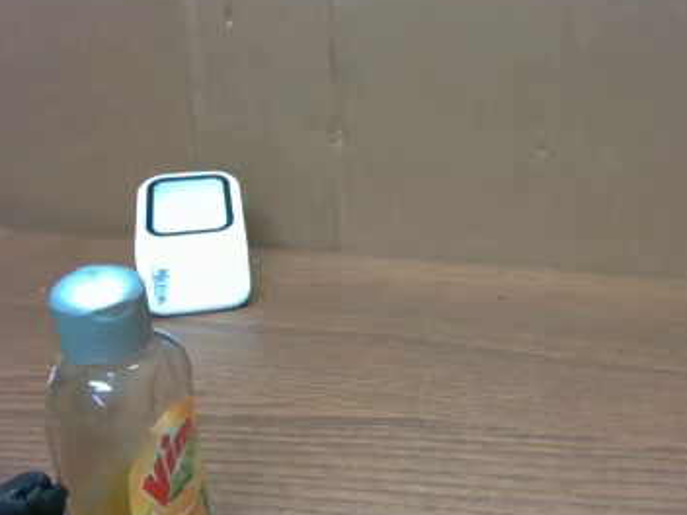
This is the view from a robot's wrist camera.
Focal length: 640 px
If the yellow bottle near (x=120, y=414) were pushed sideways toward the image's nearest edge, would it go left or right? left
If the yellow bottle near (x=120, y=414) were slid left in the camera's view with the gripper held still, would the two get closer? no
